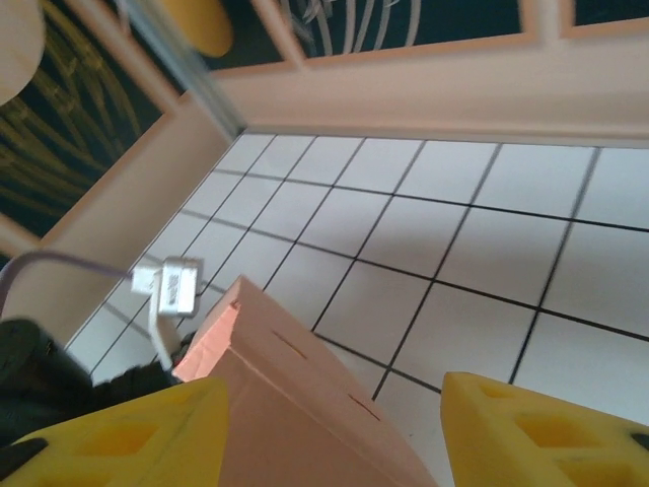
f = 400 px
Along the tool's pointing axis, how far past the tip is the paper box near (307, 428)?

21 mm

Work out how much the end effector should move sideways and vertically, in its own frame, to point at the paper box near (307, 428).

left: 7 mm, down: 37 mm

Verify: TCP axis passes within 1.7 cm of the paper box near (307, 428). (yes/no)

no

